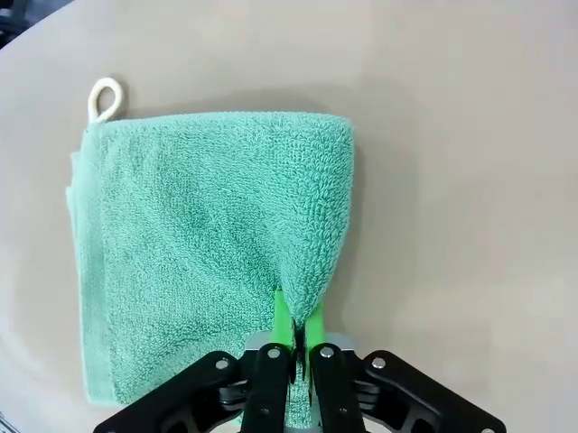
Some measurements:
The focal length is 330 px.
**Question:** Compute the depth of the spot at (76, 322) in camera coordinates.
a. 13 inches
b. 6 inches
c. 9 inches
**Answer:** c

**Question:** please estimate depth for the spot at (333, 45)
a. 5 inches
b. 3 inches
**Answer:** a

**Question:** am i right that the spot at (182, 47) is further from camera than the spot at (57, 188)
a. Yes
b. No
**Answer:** b

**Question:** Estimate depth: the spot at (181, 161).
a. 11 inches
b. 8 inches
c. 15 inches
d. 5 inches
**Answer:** d

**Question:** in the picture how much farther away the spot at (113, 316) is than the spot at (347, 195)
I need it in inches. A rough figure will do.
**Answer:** 1 inch

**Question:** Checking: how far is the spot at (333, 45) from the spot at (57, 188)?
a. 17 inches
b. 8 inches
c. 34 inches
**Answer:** b

